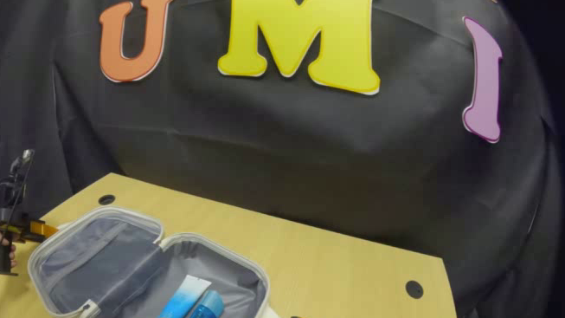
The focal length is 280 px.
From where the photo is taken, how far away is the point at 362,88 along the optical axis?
570mm

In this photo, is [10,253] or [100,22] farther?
[100,22]

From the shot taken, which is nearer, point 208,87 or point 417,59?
point 417,59

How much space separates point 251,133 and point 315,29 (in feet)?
1.118

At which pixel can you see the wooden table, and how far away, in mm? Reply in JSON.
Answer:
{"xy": [350, 267], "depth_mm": 531}

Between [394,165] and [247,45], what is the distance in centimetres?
47.5

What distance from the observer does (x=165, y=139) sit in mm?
796

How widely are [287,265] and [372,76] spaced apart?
1.617 feet

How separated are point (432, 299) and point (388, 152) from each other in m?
0.376

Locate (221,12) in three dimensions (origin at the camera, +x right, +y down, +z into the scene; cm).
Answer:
(-13.7, -45.8, 62.4)

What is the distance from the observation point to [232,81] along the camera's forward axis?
0.673m

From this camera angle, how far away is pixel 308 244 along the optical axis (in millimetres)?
595

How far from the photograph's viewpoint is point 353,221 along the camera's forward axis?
0.675 m

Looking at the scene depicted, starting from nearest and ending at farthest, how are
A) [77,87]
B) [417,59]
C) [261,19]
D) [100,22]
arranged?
[417,59] → [261,19] → [100,22] → [77,87]

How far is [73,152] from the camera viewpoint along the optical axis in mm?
906

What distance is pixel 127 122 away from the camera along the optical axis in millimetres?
826

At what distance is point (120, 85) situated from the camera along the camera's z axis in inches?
30.86

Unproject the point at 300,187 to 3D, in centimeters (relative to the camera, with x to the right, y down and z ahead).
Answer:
(4.7, 8.1, 68.9)
